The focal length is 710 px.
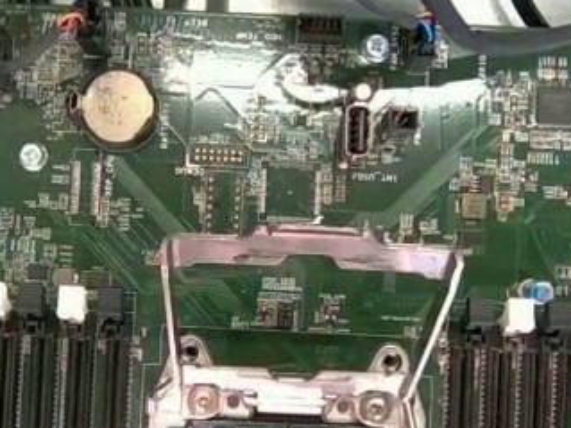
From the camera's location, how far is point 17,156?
0.197m

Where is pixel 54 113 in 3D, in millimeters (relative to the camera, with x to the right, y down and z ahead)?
(-65, -28, 199)

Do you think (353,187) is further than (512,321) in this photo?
Yes

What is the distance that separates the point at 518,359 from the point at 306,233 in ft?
0.218

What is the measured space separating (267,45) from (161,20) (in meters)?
0.031

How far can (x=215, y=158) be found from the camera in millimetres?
200

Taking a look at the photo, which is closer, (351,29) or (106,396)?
(106,396)

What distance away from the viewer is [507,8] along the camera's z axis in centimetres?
22.4

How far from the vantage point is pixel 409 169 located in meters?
0.203

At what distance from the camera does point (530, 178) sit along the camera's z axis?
0.205 metres

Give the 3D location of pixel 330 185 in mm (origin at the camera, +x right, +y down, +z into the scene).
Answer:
(12, -8, 201)

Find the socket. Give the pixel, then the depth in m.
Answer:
[281, 405], 0.187 m

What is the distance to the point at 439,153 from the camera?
0.204 m

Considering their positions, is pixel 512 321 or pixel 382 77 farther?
pixel 382 77

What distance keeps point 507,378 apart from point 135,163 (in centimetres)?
11.8

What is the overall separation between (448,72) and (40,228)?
0.123 meters

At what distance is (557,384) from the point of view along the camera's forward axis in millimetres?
193

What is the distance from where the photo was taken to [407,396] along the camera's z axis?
192 millimetres
